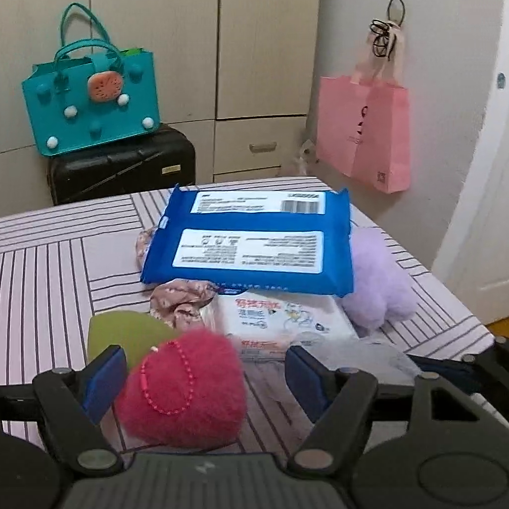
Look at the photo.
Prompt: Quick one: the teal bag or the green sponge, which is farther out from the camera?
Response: the teal bag

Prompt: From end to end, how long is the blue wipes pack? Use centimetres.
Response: 13 cm

